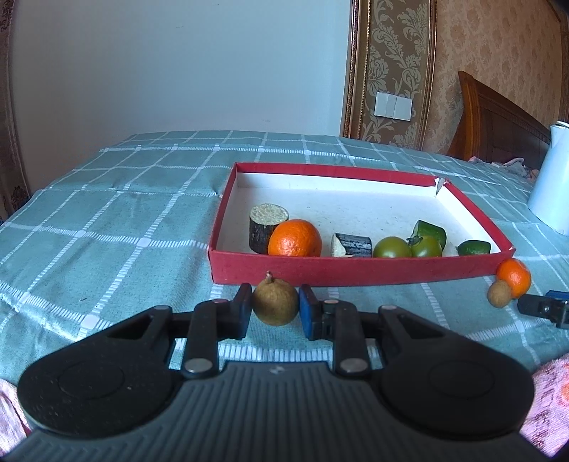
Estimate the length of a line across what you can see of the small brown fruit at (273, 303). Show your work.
Actual size ≈ 2.5 cm
Edge pixels: (263, 322), (287, 282)
Size in the image = √((287 - 263)² + (322 - 282)²) = 47 px
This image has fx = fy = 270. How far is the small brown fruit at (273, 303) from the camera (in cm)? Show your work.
Depth = focal length · actual size / size in the image = 270 · 2.5 / 47 = 14.4 cm
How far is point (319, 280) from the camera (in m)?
0.193
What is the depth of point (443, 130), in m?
0.979
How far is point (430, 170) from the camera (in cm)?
49.5
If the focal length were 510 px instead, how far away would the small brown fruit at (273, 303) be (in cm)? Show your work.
Depth = focal length · actual size / size in the image = 510 · 2.5 / 47 = 27.1 cm
